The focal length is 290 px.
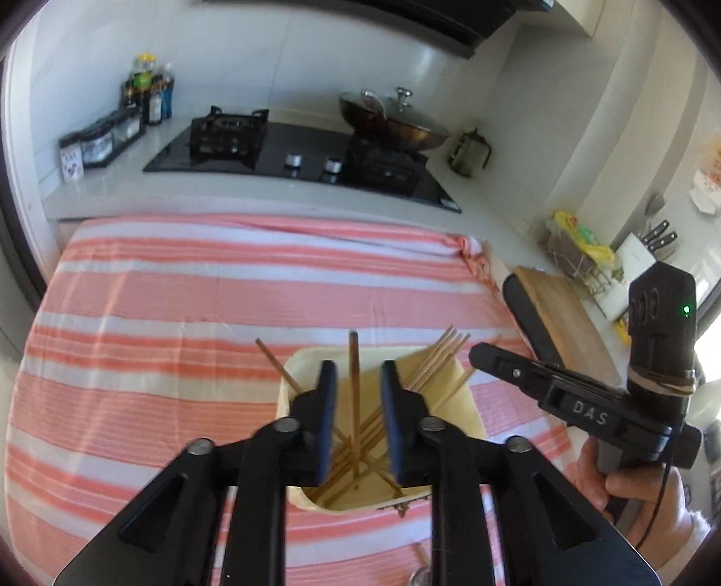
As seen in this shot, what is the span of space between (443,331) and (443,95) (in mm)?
906

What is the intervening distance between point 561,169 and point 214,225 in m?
0.866

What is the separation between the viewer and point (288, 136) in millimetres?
709

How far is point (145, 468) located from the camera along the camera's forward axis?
18.5cm

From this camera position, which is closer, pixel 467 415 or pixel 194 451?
pixel 194 451

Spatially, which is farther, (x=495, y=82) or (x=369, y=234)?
(x=495, y=82)

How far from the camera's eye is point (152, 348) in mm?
274

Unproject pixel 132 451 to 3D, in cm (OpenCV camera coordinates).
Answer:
(-23.5, 16.4, 18.9)

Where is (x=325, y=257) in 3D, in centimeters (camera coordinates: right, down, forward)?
(-5.9, -6.1, 47.8)

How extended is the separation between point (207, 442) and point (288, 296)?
1.114 feet

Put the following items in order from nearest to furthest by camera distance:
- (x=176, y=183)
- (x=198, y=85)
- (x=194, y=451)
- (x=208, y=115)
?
(x=194, y=451) → (x=176, y=183) → (x=208, y=115) → (x=198, y=85)

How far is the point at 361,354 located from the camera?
23.5 cm

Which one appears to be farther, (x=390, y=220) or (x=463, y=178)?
(x=463, y=178)

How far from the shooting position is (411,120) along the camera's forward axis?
1.900 ft

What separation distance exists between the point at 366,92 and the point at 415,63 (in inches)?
25.18

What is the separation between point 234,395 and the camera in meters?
0.280

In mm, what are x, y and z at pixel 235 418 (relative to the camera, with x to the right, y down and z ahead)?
(-133, 134, 264)

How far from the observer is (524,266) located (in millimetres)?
604

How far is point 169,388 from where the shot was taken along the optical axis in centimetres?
25.4

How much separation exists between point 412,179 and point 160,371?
712 mm

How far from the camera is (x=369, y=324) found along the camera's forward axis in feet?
1.344

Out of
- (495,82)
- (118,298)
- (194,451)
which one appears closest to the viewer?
(194,451)

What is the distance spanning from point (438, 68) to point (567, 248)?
0.749 m
